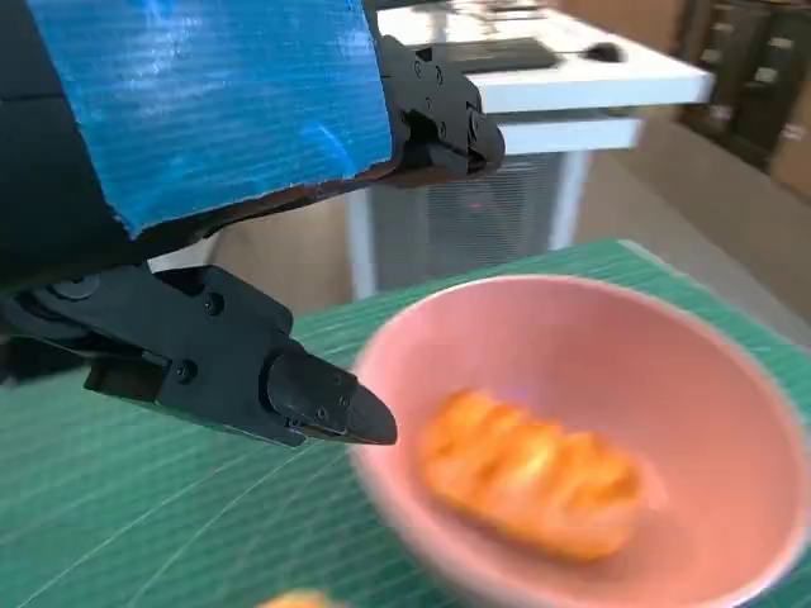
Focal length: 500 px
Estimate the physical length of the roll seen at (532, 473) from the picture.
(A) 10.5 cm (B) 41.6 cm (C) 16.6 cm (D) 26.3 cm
A
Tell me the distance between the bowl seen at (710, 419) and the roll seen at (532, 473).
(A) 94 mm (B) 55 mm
A
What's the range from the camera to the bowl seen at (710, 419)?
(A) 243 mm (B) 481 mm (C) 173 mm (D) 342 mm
A
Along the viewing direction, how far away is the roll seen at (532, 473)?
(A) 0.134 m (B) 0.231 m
B
